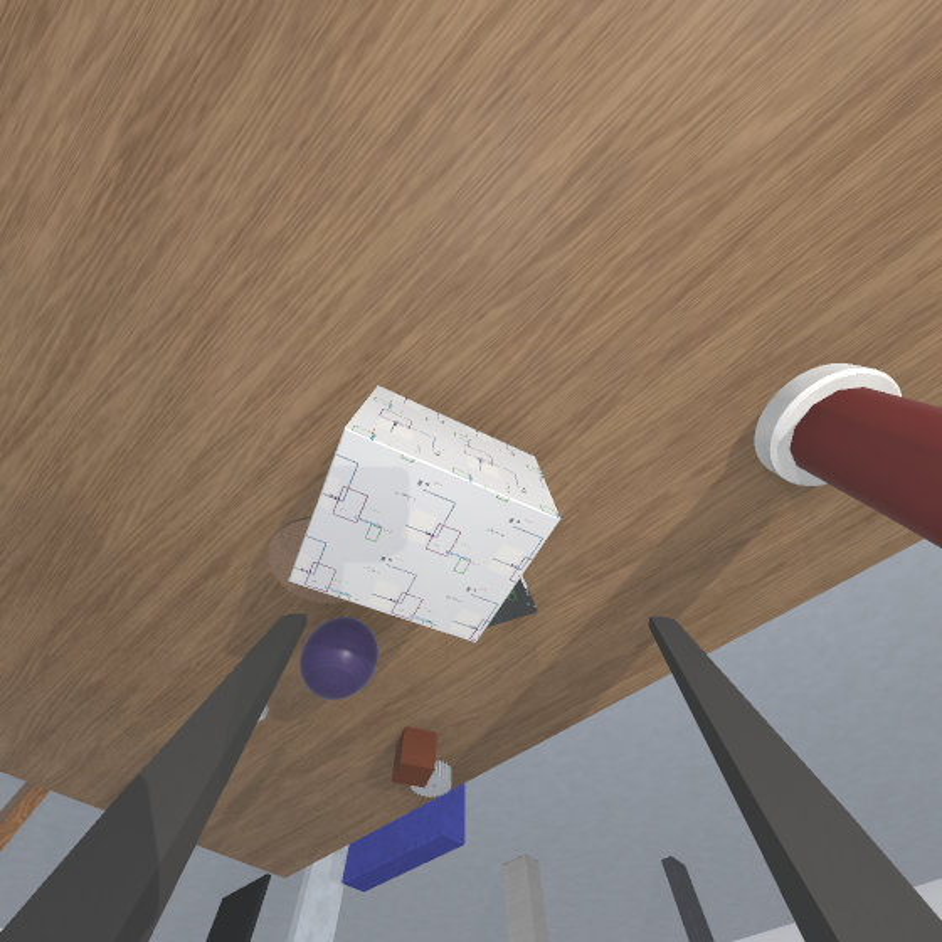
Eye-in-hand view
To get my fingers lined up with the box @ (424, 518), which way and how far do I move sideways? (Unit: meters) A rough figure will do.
0.03 left

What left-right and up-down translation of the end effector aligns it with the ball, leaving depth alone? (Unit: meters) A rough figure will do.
0.11 left / 0.18 down

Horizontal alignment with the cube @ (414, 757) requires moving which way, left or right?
left

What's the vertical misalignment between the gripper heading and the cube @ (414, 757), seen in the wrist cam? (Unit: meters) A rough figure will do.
0.36 down

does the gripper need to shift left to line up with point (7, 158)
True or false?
True.

